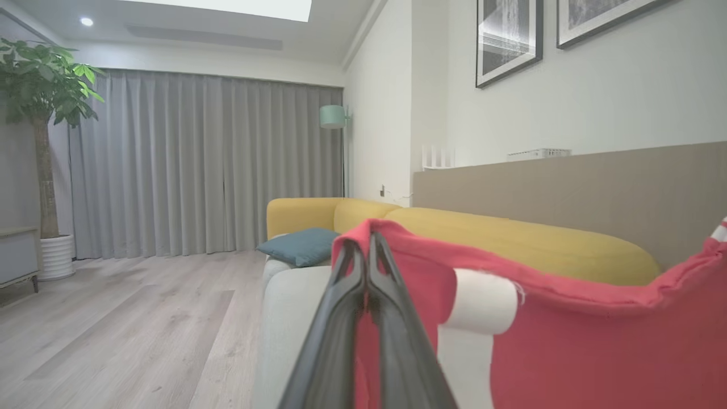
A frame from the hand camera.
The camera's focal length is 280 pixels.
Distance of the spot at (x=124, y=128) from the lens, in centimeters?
~295.9 centimeters
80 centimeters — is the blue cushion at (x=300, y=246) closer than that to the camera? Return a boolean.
False
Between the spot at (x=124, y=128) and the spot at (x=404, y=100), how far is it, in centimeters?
~311.5 centimeters
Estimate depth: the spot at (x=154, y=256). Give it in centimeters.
~312.8 centimeters
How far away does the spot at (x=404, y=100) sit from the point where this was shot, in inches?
~75.5 inches
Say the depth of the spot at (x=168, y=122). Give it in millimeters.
~3089 millimeters
